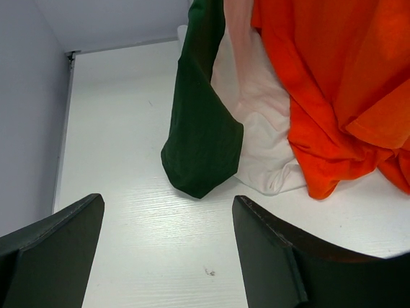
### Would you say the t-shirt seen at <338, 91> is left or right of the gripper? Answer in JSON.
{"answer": "right"}

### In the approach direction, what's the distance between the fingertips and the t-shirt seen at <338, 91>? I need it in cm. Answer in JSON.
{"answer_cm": 31.4}

